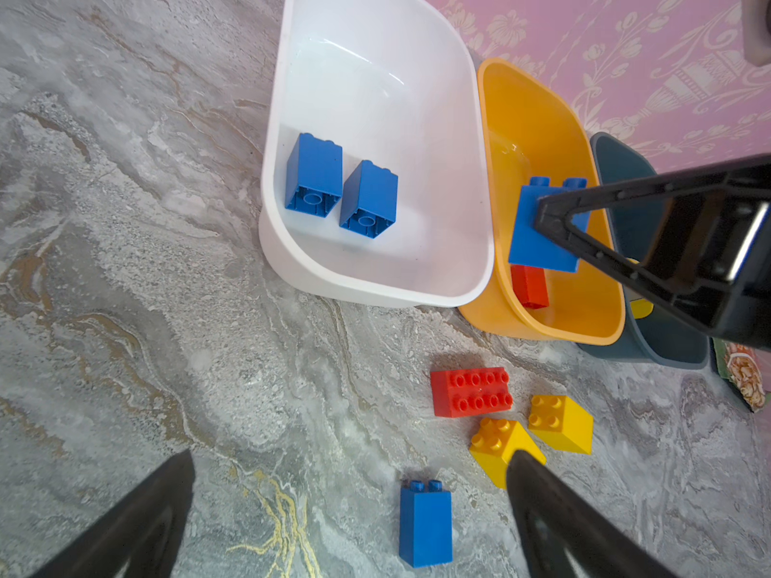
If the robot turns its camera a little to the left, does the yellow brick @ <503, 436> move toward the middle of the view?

no

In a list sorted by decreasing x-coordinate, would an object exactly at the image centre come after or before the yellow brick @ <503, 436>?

after

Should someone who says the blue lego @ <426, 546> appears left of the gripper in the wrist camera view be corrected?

yes

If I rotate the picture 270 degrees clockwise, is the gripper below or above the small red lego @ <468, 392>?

below

